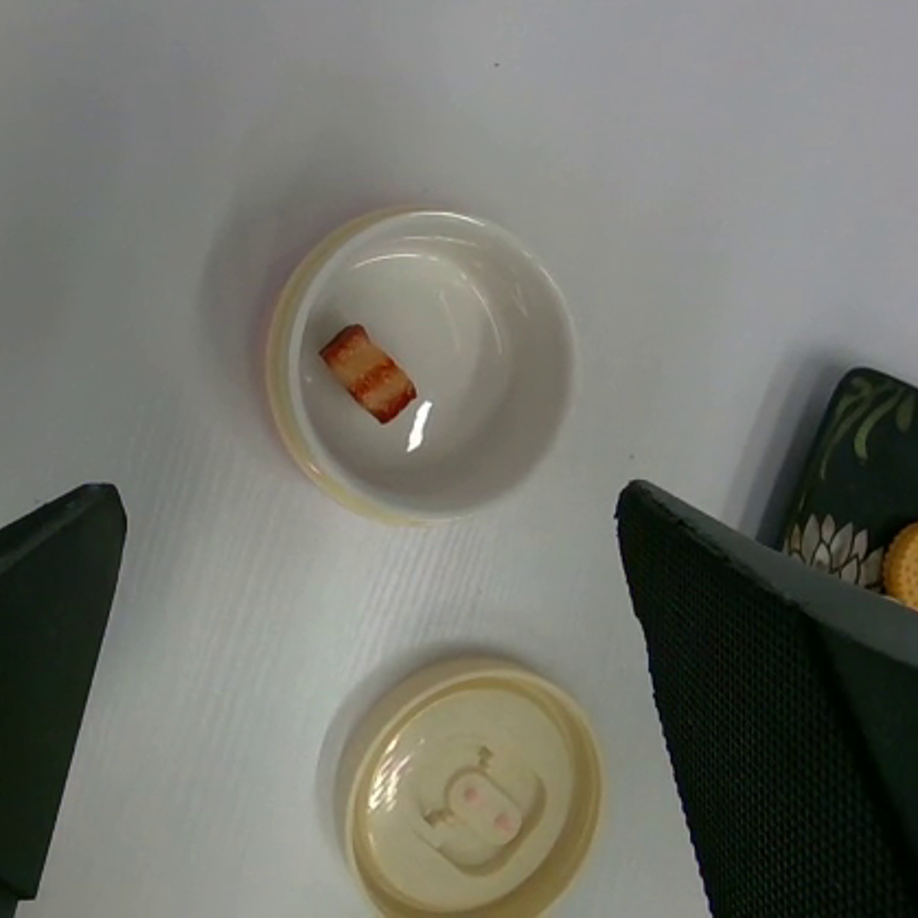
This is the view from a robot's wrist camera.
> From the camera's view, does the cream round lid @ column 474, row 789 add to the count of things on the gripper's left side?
no
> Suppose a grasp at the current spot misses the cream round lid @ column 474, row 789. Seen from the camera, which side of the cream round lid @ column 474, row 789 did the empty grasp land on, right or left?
left
